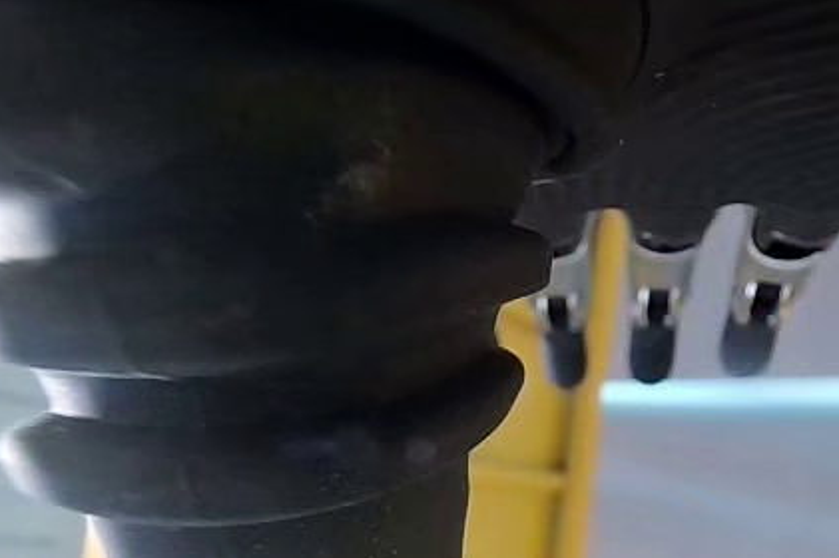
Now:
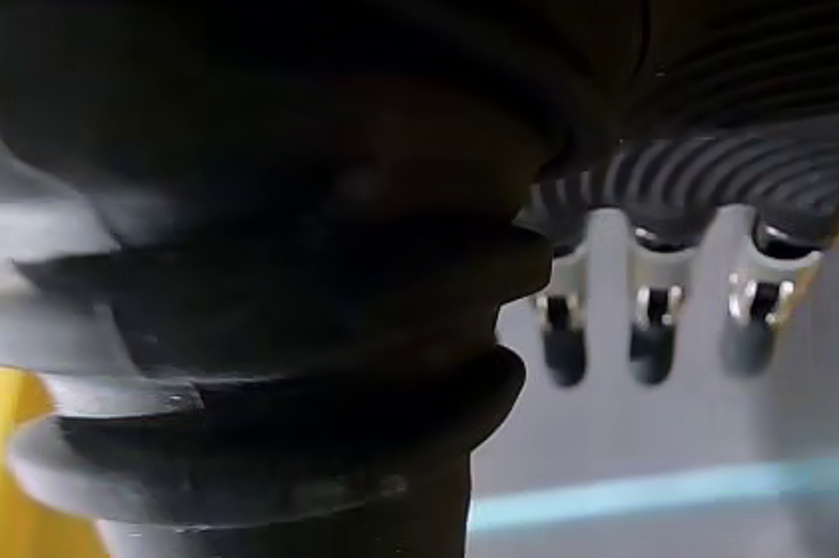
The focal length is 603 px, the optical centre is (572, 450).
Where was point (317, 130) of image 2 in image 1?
on the gripper
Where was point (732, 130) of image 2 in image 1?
on the gripper
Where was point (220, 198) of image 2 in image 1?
on the gripper
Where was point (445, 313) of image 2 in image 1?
on the gripper
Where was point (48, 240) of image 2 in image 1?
on the gripper
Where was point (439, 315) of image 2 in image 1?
on the gripper
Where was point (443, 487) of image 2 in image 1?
on the gripper
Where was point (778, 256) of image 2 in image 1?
on the gripper
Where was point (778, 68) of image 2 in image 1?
on the gripper
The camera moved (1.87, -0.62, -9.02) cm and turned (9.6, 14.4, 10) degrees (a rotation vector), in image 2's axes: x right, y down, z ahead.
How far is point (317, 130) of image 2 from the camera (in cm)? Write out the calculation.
Match in image 1: it moves with the camera, so can't triangulate
Estimated depth ≈ 4.6 cm
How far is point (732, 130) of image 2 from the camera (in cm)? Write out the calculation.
Match in image 1: it moves with the camera, so can't triangulate
Estimated depth ≈ 8.2 cm
